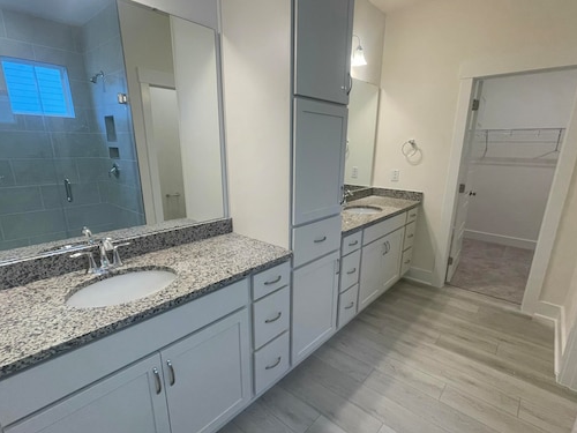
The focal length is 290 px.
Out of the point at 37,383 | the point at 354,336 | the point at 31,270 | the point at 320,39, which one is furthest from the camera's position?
the point at 354,336

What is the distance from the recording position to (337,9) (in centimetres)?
153

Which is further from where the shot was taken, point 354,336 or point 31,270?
point 354,336

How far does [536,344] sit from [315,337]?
1.70 m

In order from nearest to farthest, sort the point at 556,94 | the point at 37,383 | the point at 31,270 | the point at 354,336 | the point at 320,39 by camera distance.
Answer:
the point at 37,383 → the point at 31,270 → the point at 320,39 → the point at 354,336 → the point at 556,94

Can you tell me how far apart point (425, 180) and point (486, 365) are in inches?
66.2

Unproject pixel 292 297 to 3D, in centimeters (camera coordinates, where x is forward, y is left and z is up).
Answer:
(162, -2, -45)

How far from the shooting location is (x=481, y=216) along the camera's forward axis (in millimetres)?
4526

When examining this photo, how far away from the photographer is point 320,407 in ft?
5.21

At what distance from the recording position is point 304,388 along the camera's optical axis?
1.71 m

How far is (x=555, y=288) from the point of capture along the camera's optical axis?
7.83 ft

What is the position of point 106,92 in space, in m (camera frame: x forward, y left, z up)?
(1.35, 0.81, 0.54)

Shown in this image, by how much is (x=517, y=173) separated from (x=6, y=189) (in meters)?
5.29

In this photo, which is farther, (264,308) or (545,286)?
(545,286)

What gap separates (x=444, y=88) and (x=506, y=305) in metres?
2.06

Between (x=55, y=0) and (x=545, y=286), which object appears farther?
(x=545, y=286)

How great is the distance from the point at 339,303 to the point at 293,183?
1015mm

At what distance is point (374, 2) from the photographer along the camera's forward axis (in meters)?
2.71

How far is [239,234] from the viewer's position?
180 cm

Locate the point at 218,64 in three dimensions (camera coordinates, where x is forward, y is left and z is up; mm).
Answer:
(1651, 376, 821)

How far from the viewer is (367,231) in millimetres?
2194

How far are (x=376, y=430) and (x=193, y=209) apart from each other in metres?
1.55

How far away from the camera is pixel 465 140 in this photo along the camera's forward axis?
266cm
